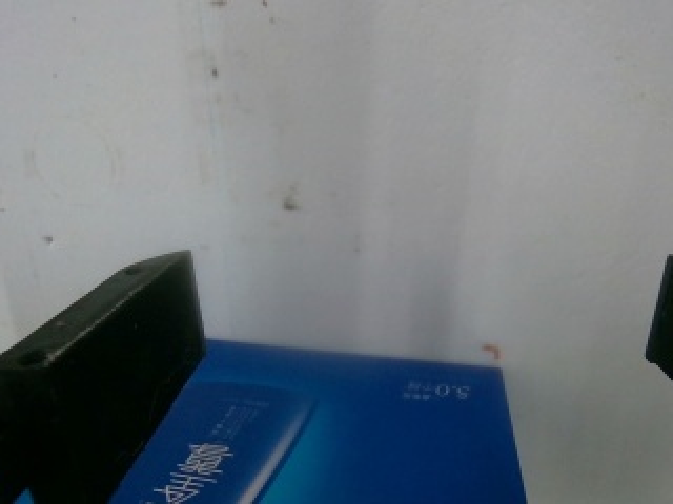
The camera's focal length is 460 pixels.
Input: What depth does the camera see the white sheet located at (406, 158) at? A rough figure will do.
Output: It's about 23 centimeters away.
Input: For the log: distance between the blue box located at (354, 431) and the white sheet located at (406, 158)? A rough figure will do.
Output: Just about 13 centimeters.
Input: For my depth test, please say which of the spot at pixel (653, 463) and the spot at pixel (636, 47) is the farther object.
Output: Looks like the spot at pixel (653, 463).
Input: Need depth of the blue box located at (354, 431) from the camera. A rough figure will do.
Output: Approximately 20 centimeters.
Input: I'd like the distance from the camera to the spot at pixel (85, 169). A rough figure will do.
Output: Around 27 centimeters.
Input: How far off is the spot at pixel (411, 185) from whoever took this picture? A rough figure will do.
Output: The camera is 23 centimeters from the spot at pixel (411, 185).
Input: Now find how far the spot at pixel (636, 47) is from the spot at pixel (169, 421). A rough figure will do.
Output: Estimated: 26 centimeters.
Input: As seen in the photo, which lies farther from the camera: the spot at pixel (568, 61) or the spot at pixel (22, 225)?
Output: The spot at pixel (22, 225), I'd say.
